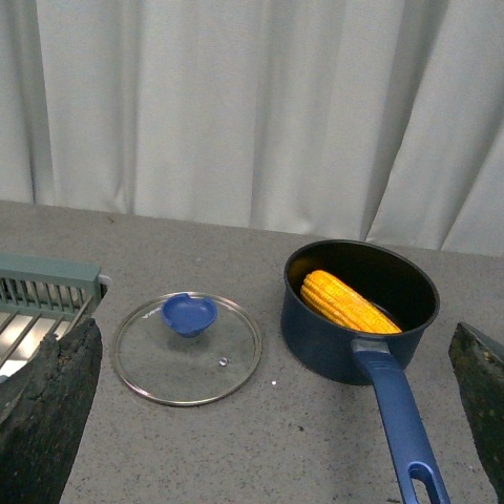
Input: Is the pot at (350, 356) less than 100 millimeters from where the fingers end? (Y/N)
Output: N
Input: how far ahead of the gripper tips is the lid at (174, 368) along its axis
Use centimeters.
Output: 25.5
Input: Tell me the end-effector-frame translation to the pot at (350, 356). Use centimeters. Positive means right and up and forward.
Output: (10.6, -22.5, 23.2)
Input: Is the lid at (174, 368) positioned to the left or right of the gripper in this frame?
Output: left
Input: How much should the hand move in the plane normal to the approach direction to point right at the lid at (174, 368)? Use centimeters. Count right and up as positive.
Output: (-7.3, -26.3)
